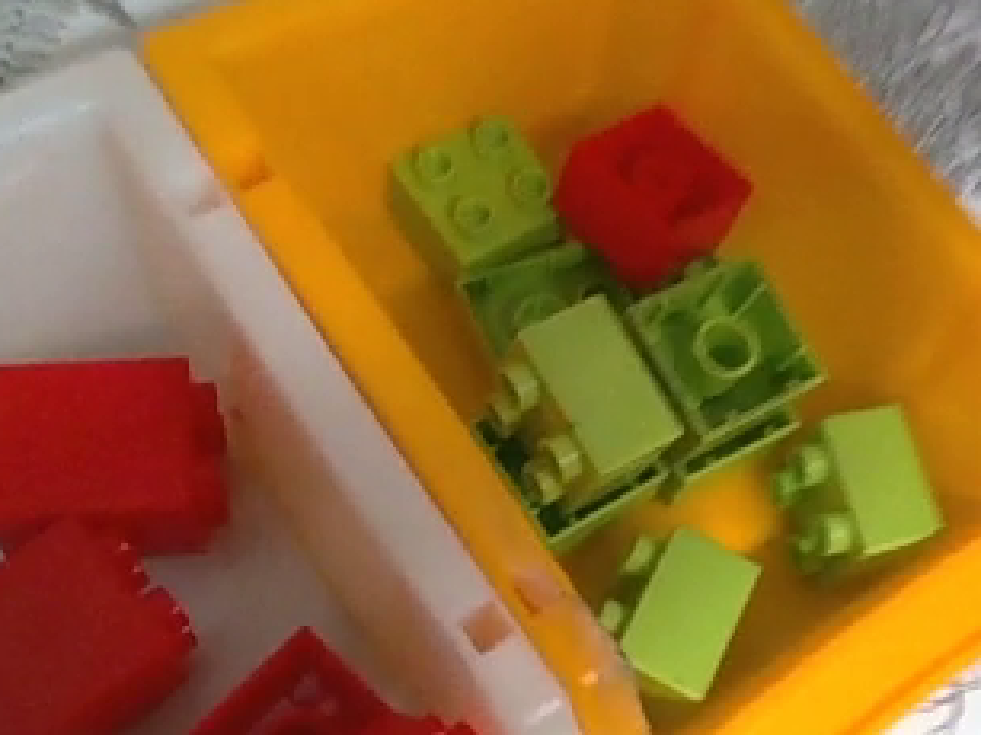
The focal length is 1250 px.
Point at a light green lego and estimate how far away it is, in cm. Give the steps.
Location: (682, 589)
Endpoints: (620, 584), (731, 639)
Apparent size = √((731 - 620)² + (639 - 584)²) = 124 px
Physical size ≈ 2.5 cm
Distance = focal length · physical size / apparent size = 1250 · 2.5 / 124 = 25.2 cm
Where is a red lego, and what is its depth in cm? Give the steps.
Location: (107, 445)
Endpoints: (100, 362), (100, 528)
Apparent size = 528 - 362 = 166 px
Physical size ≈ 3.3 cm
Distance = focal length · physical size / apparent size = 1250 · 3.3 / 166 = 24.8 cm
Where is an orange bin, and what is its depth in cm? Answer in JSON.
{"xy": [592, 4], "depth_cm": 28.2}
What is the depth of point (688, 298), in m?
0.261
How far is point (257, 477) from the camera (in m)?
0.265
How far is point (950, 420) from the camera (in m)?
0.267
